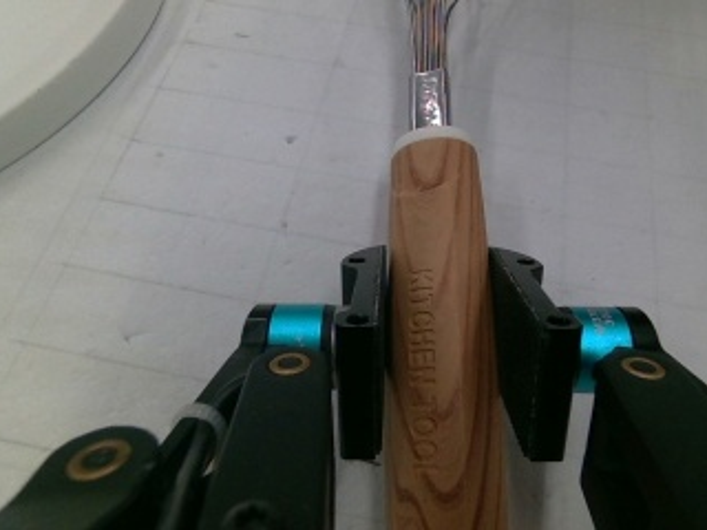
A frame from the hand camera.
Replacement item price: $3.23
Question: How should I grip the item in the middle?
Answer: Hold it firmly by its wooden part, keeping clear of the thin metal wires.

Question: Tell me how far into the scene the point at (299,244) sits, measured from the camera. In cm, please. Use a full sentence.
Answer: The camera sees the point at (299,244) at a depth of 12.2 centimeters.

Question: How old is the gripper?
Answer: I can't tell the gripper's age from a photo.

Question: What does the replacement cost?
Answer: The replacement costs $3.23.

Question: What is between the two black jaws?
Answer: A kitchen tool's wooden handle

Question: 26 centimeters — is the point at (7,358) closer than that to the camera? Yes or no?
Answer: yes

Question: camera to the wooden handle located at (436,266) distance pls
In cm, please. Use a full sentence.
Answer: Relative to the camera, the wooden handle located at (436,266) sits at a depth of 8.4 centimeters.

